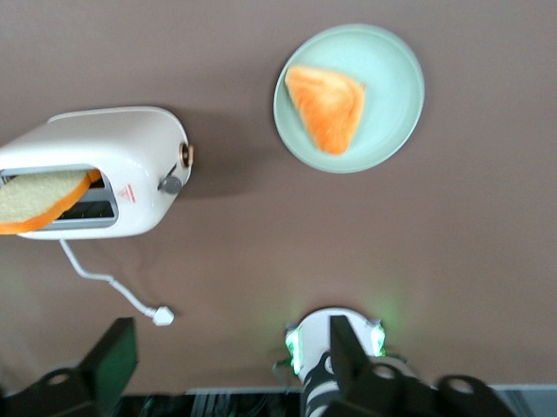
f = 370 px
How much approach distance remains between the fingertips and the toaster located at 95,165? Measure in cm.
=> 26.6
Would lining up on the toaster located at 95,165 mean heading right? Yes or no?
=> no
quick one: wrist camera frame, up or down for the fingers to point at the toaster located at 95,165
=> up
